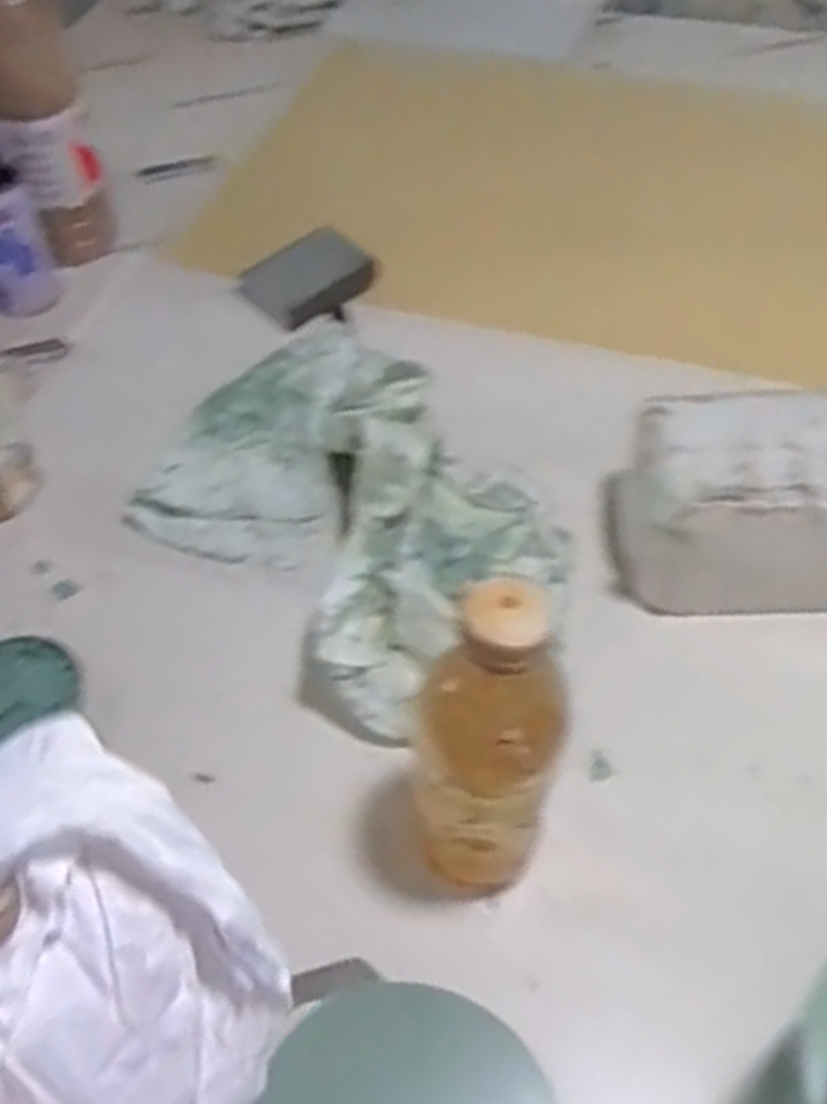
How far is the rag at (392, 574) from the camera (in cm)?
71.2
